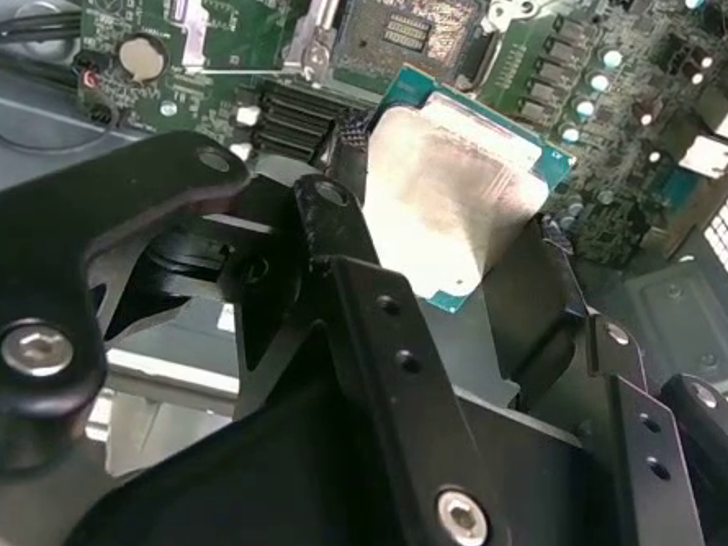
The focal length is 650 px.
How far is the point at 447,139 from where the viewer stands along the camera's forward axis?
136 millimetres

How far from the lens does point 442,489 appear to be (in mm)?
64

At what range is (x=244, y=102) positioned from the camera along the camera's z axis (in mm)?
307

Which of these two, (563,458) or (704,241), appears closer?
(563,458)

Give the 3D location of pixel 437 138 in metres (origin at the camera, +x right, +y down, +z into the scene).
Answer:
(0.016, -0.029, 0.136)

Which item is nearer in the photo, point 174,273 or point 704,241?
point 174,273

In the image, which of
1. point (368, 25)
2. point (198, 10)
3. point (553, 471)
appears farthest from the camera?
point (368, 25)

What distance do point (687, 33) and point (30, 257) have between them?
29.7cm

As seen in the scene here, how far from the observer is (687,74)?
0.29 metres

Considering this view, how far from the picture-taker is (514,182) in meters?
0.14

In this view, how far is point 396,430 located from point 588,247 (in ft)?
1.04

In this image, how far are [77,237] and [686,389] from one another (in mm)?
95

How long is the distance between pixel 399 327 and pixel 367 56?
236mm

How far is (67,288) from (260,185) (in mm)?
49

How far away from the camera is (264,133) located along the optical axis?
1.048ft

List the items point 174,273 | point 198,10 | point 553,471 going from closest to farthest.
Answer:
point 553,471 → point 174,273 → point 198,10

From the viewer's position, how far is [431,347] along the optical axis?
0.08 metres

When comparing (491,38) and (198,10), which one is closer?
(198,10)

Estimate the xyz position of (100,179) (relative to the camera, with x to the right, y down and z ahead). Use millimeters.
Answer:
(-35, -13, 88)

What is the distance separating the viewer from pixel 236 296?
0.365 ft

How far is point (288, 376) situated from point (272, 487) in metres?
0.03

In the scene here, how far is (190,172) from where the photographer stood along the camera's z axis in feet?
0.32

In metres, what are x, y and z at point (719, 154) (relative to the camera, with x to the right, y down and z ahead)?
(0.162, -0.054, 0.285)
